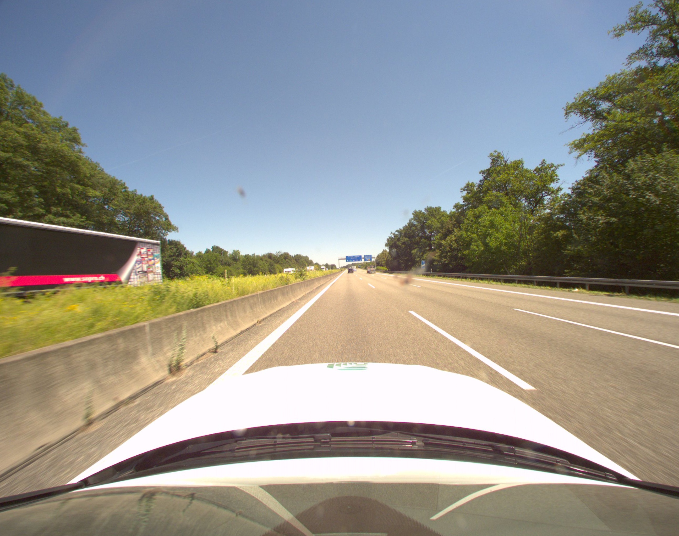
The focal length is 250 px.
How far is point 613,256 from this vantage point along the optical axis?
1568 cm

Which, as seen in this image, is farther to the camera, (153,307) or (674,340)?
(674,340)

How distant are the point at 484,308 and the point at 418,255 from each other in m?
55.8

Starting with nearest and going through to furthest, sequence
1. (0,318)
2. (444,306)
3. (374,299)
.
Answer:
(0,318)
(444,306)
(374,299)

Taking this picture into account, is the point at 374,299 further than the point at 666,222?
No

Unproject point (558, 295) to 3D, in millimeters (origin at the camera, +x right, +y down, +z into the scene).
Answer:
(10804, 1443, 12789)

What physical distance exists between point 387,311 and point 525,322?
13.3 feet

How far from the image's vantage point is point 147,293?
5424 mm

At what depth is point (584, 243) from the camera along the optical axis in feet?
57.3

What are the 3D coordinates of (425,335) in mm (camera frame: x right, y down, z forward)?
(1822, 1524, 5698)

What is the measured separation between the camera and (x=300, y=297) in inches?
557

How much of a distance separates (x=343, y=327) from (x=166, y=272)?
15986mm

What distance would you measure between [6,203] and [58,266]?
29.2 meters

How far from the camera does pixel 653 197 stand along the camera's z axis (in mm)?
13431

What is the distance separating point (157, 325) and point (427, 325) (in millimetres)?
5770

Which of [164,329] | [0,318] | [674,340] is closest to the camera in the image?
[0,318]

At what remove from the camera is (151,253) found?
16.0m

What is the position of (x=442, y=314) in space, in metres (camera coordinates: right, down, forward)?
(3.17, 1.54, 8.23)

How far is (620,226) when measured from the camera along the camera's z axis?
15196mm

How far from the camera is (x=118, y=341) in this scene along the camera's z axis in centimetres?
309

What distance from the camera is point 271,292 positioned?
947cm

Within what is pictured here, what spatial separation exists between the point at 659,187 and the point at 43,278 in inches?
1171
